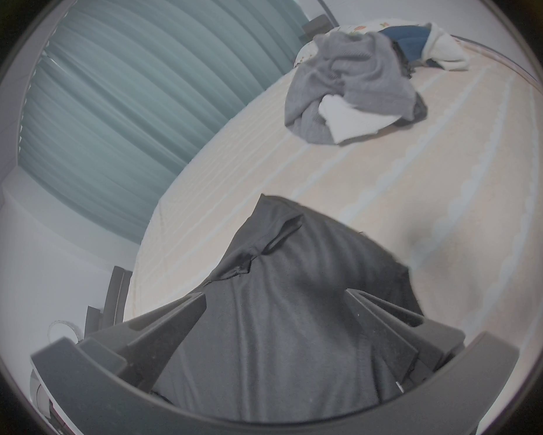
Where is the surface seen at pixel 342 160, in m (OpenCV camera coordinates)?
(0.099, -0.079, 0.192)

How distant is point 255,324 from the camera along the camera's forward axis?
0.153 m

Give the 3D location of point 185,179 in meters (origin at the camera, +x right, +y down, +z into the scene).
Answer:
(-0.491, -0.220, 0.786)

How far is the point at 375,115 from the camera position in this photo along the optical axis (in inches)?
5.92

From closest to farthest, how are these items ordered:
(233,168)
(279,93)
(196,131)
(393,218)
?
1. (393,218)
2. (233,168)
3. (279,93)
4. (196,131)

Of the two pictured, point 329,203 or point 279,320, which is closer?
point 279,320

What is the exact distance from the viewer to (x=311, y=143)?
250mm

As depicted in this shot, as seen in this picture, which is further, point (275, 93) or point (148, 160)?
point (148, 160)

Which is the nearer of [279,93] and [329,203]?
[329,203]

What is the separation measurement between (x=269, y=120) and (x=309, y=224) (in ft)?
1.361

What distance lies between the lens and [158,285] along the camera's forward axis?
370mm

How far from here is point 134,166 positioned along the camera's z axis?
44.78 inches

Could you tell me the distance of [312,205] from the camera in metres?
0.189

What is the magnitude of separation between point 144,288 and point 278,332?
2.024 feet

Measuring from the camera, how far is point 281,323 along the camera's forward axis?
0.137 m

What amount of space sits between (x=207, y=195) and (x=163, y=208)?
2.104ft

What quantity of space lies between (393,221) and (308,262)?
0.310 ft

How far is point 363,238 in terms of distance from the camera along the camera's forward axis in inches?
5.05

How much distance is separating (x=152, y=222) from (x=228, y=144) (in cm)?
83.1

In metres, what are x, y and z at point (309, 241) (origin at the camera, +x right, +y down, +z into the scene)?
(0.042, 0.026, 0.161)

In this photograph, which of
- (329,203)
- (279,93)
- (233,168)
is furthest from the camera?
(279,93)

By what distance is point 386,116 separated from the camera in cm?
14.3

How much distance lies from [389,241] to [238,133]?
637 millimetres
